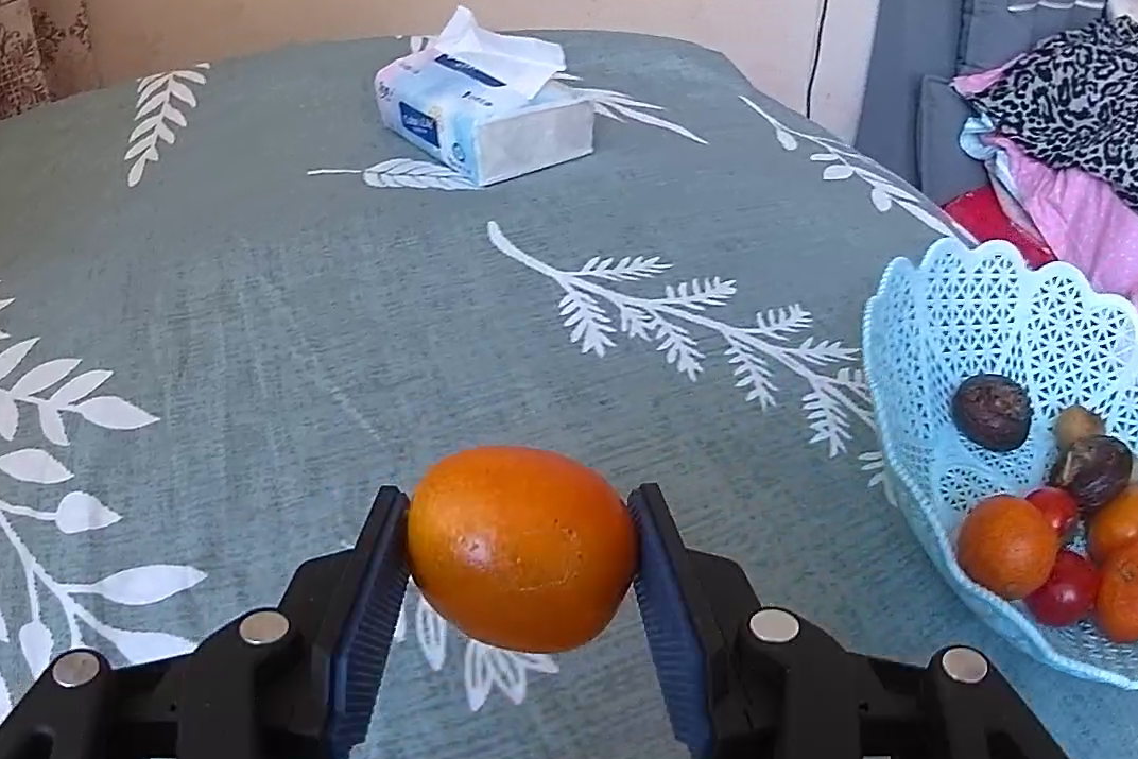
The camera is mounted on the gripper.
When carrying the tissue box at 440,102 past obstacles, does the arm need more clearance than with the orange at 522,547? yes
Held up at the same distance, which would hide a larger area of the wall behind it, the orange at 522,547 or the tissue box at 440,102? the tissue box
